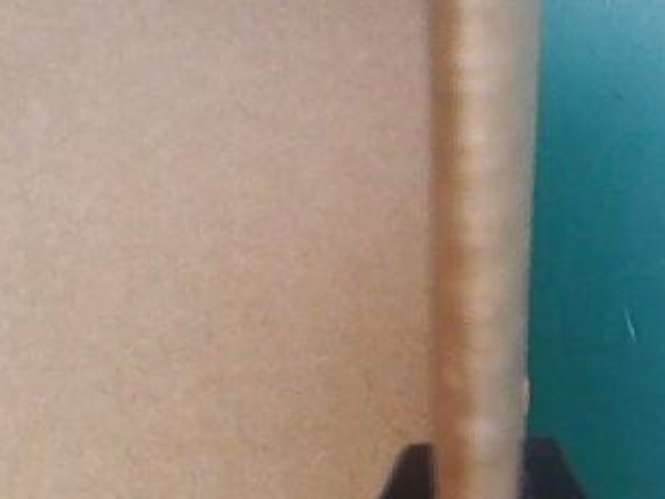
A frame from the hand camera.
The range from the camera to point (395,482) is 10.7 centimetres.
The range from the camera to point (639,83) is 25.2 centimetres.
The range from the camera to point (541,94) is 26.2 centimetres.
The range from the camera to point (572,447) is 26.1 centimetres.
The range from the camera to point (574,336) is 26.0 centimetres.
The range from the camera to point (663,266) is 25.1 centimetres.
